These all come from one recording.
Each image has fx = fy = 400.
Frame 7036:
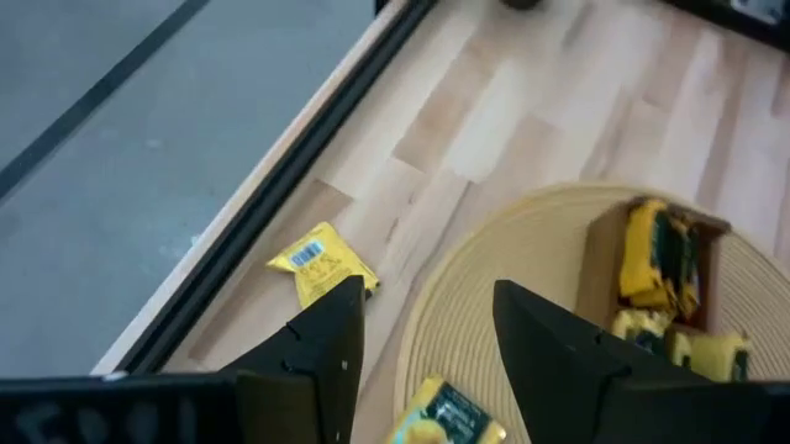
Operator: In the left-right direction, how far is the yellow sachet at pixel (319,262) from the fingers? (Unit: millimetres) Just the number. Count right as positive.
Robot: -73
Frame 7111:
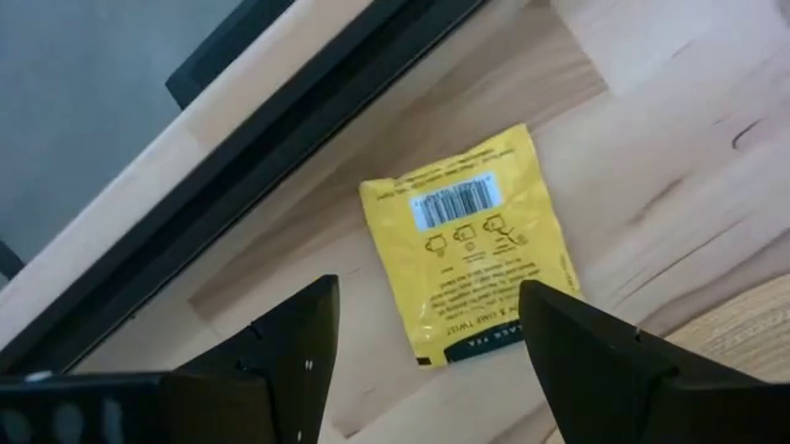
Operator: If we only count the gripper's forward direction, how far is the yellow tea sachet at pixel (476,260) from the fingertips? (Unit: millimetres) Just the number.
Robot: 33
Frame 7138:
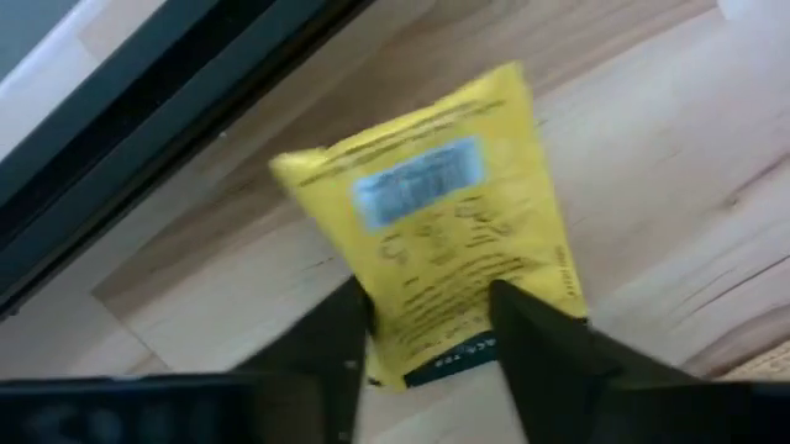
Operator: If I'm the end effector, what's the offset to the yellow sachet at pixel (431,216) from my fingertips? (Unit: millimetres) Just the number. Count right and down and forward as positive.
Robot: -3, -29, -18
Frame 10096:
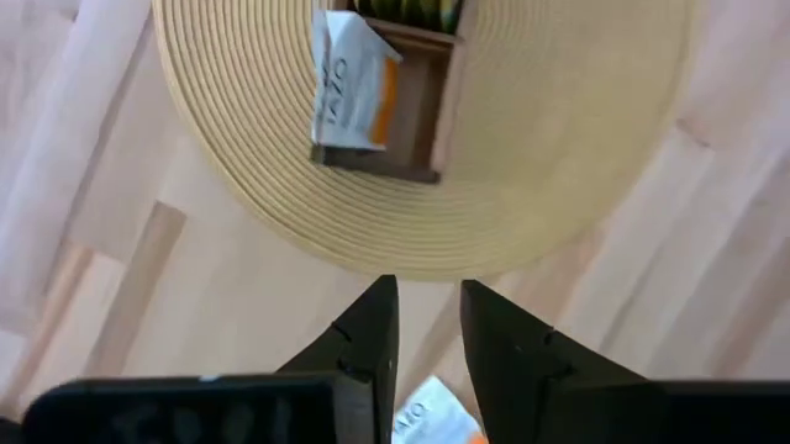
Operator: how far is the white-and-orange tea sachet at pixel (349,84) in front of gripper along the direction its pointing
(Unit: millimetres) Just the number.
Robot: 131
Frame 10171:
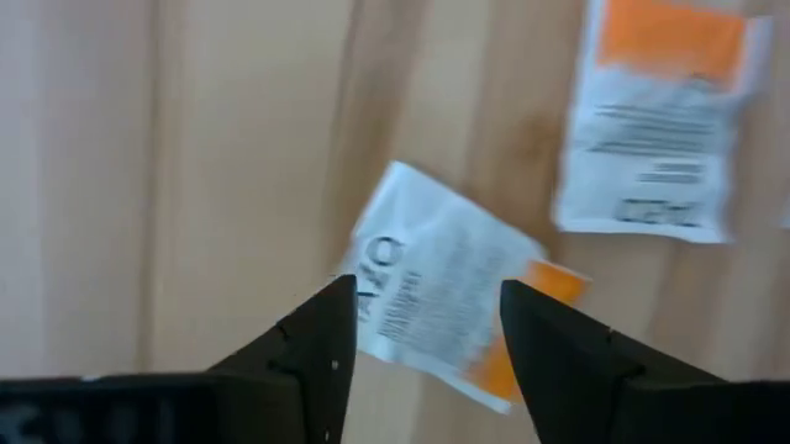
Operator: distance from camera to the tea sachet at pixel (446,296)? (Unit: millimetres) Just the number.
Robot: 144
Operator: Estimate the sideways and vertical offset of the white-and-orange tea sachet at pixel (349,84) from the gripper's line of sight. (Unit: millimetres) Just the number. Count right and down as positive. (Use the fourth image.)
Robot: -37, -54
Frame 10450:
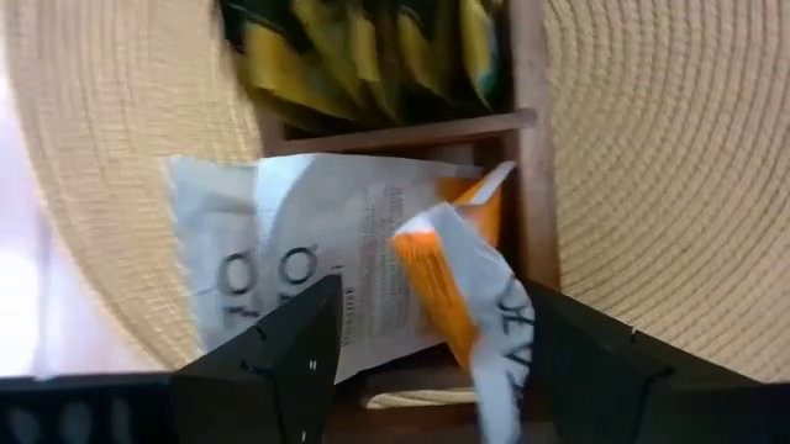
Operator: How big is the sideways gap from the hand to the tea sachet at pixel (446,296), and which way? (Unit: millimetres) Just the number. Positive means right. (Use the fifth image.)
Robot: +7
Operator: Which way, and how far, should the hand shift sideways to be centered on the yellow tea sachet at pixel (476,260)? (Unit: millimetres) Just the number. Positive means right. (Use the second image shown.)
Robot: +17
